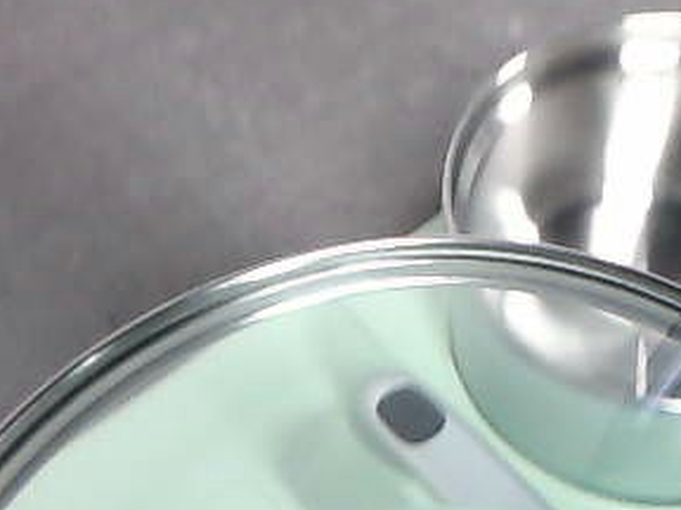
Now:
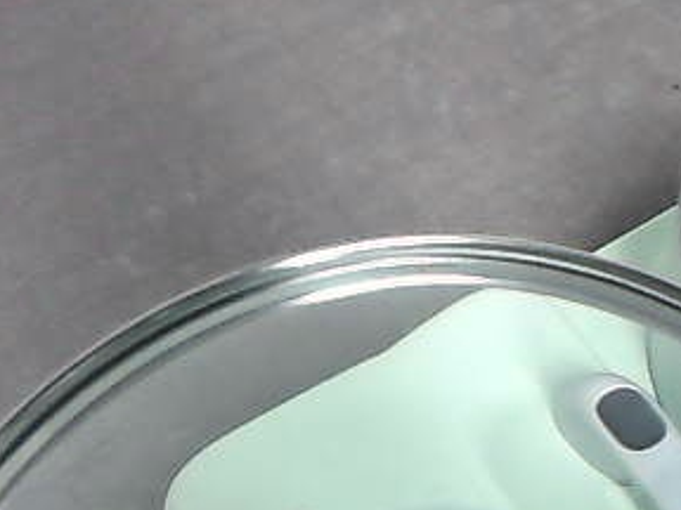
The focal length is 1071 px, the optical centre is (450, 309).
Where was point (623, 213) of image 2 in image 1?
[426, 206]
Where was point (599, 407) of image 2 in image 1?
[379, 406]
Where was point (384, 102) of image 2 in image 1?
[181, 122]
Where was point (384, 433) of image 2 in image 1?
[170, 457]
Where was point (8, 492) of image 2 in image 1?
moved
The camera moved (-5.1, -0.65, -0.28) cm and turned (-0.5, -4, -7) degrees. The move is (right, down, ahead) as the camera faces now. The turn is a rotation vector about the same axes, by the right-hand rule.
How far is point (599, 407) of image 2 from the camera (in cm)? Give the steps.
In image 1: (379, 406)
Lens distortion: small
Corrected for the turn = (379, 406) rotated by (0.5, 4, 7) degrees = (443, 392)
Shift in x = 443 - 599 = -156 px
Pixels from centre = 443 - 450 = -7 px
Depth = (focal length * move right - pixels from centre * move ahead) / shift = (1071 * (-5.1) - (-7) * (-0.28)) / (-156) = (-5462.1 - 1.96) / (-156) = -5464.06 / (-156) = 35.0 cm
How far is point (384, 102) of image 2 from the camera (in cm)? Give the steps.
In image 1: (181, 122)
Lens distortion: small
Corrected for the turn = (181, 122) rotated by (0.5, 4, 7) degrees = (284, 89)
Shift in x = 284 - 384 = -100 px
Pixels from centre = 284 - 450 = -166 px
Depth = (focal length * move right - pixels from centre * move ahead) / shift = (1071 * (-5.1) - (-166) * (-0.28)) / (-100) = (-5462.1 - 46.48) / (-100) = -5508.58 / (-100) = 55.1 cm
